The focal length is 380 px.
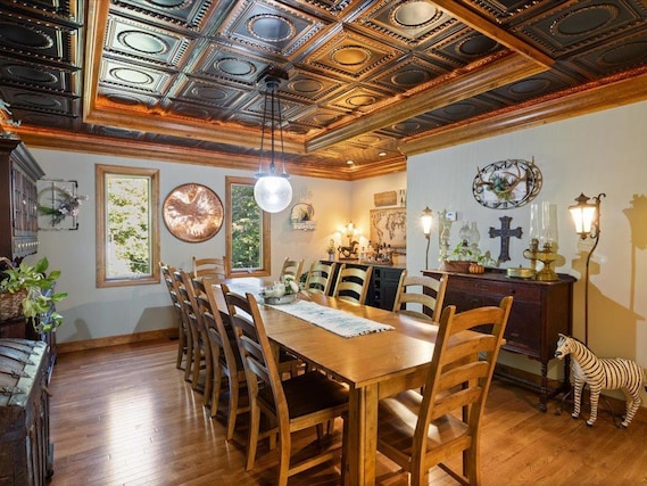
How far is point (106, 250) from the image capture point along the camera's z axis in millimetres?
4744

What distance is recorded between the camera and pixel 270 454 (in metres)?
2.35

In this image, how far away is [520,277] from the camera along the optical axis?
3178mm

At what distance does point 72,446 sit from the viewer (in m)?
2.47

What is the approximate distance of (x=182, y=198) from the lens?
17.0 feet

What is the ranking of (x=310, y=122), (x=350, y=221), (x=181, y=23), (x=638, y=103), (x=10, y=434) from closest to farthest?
(x=10, y=434) < (x=181, y=23) < (x=638, y=103) < (x=310, y=122) < (x=350, y=221)

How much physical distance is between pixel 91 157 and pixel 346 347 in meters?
4.27

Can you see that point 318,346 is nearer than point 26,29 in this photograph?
Yes

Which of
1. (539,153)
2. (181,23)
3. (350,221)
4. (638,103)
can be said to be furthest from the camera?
(350,221)

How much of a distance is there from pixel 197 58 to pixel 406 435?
9.05 ft

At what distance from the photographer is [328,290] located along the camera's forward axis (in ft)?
12.1

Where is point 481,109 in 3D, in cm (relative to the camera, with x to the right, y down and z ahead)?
(153, -128, 362)

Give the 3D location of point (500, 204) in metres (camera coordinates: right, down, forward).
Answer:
(1.77, -0.38, 3.73)

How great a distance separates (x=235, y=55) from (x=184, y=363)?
10.2ft

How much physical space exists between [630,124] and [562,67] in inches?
29.0

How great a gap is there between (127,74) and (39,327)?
2004mm

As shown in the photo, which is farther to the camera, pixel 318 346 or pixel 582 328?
pixel 582 328

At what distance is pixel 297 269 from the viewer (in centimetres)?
417

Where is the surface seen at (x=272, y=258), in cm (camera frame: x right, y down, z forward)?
(-80, 25, 600)

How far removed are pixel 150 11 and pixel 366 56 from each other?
1.39m

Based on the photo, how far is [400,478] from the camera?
2108 millimetres

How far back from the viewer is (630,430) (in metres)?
2.63

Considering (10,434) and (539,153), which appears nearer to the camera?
(10,434)
